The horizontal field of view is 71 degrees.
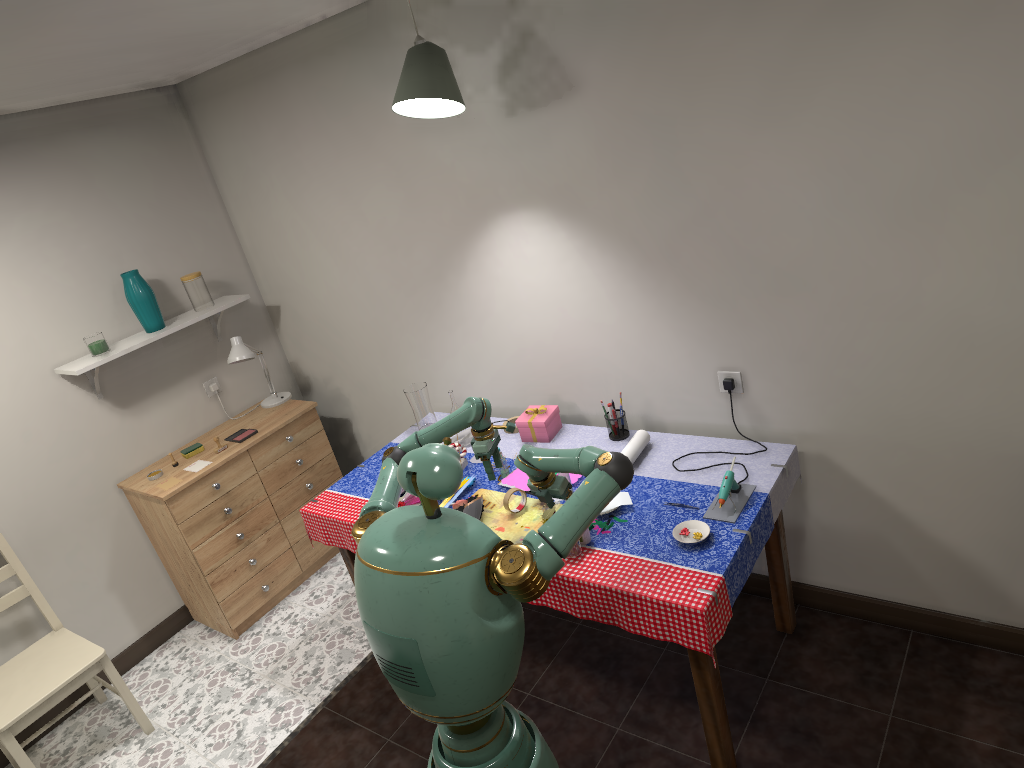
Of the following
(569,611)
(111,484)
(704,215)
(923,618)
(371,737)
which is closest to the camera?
(569,611)

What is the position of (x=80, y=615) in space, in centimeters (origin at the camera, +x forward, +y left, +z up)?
(329.4, 199.9, -107.2)

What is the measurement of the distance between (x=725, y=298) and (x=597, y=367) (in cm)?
62.4

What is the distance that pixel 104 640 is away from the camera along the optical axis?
3382 millimetres

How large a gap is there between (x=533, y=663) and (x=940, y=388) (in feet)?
5.835

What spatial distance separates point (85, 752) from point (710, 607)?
9.149 ft

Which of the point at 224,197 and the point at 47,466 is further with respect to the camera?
the point at 224,197

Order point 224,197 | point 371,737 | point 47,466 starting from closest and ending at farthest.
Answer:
point 371,737
point 47,466
point 224,197

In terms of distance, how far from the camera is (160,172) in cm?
349.6

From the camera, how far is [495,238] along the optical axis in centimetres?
282.5

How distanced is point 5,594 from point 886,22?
150.52 inches

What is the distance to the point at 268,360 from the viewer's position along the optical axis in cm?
401.3

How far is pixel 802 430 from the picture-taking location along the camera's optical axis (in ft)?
8.006

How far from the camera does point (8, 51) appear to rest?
6.218 feet

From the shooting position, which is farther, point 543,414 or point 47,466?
point 47,466

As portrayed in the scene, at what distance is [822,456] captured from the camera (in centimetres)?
244.2

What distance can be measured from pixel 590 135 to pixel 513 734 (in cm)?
184.1

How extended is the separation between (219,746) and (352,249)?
219.0 centimetres

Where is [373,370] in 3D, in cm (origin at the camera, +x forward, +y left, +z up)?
(368.6, 71.8, 7.0)

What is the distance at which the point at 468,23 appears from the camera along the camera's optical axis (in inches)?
96.79

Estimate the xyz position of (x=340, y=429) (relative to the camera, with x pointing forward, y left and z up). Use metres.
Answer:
(4.130, 0.996, -0.264)

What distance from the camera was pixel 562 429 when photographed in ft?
9.668

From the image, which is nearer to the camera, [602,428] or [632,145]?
[632,145]
